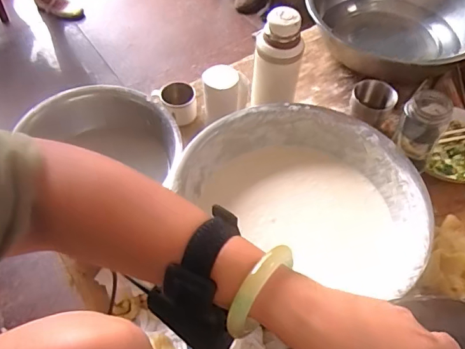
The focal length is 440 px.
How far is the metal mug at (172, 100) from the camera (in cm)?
82.8
